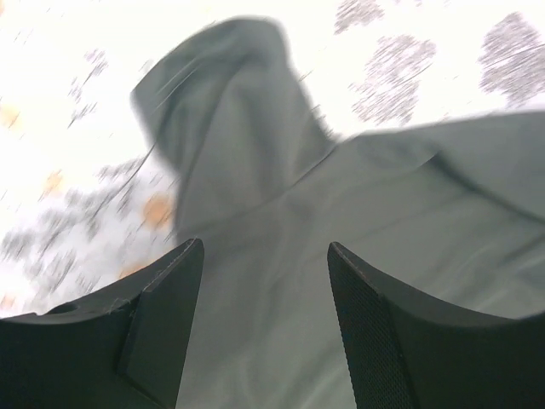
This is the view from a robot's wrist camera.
[request] Let me check the distance from the surface at (33, 43) to the surface at (444, 148).
[reply] Approx. 10.8 in
[request] How far away does the surface at (473, 160) sit from the point where this was shot?
[reply] Approx. 9.4 in
[request] Give the depth of the surface at (116, 158) relative to the camera.
[reply] Approx. 8.4 in
[request] Estimate the distance between the camera and the surface at (33, 43).
[reply] Approx. 7.8 in
[request] Please report the distance between the lens and the surface at (444, 148).
[reply] Approx. 9.3 in
[request] I'd like the distance from the camera to the surface at (30, 16).
[reply] Approx. 7.7 in
[request] Please report the distance between the lens and the surface at (391, 117).
[reply] Approx. 9.0 in
